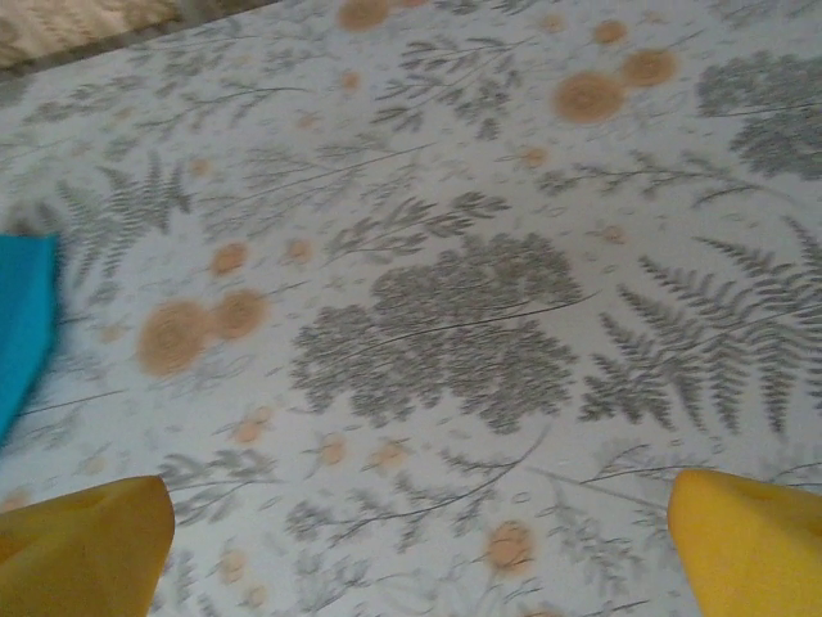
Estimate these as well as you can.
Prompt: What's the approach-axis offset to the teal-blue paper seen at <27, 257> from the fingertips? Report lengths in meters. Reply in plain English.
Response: About 0.245 m along the axis.

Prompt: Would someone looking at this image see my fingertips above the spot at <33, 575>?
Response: Yes.

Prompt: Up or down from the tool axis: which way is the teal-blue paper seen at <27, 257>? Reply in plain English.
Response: The gripper should go down.

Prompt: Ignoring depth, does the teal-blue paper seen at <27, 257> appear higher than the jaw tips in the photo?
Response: Yes.

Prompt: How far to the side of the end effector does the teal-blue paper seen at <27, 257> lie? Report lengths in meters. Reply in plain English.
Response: 0.257 m to the left, roughly.

